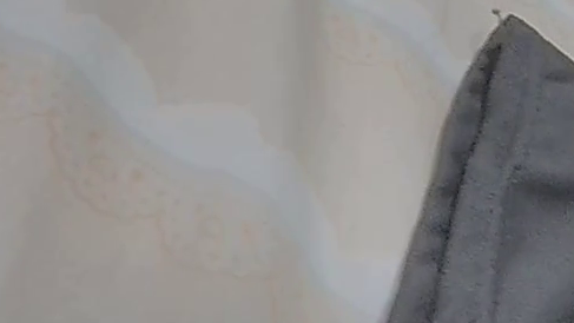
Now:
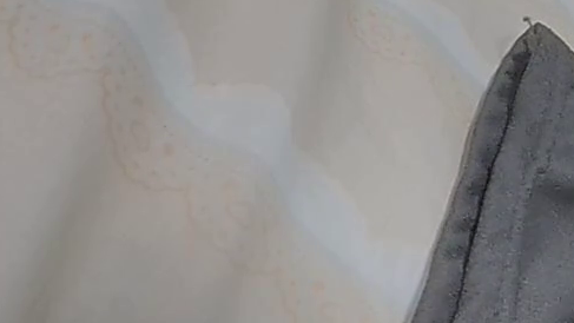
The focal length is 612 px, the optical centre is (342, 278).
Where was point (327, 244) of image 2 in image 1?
[288, 260]
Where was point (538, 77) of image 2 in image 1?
[510, 71]
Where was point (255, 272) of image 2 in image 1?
[210, 294]
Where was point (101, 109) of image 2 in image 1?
[49, 137]
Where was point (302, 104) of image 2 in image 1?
[259, 117]
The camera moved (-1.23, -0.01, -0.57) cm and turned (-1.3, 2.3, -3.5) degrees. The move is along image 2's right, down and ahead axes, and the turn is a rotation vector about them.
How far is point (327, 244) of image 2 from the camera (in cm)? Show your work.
In image 1: (288, 260)
Lens distortion: small
With the camera's turn undone = (288, 260) rotated by (1.3, -2.3, 3.5) degrees = (265, 242)
Disparity in x = 265 - 327 = -62 px
Pixels from centre = 265 - 342 = -77 px
Depth = (focal length · move right - pixels from centre · move ahead) / disparity = (612 · (-1.23) - (-77) · (-0.57)) / (-62) = (-752.76 - 43.89) / (-62) = -796.65 / (-62) = 12.8 cm
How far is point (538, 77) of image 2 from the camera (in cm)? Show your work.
In image 1: (510, 71)
Lens distortion: too large to triangulate
Estimated depth ≈ 17.0 cm
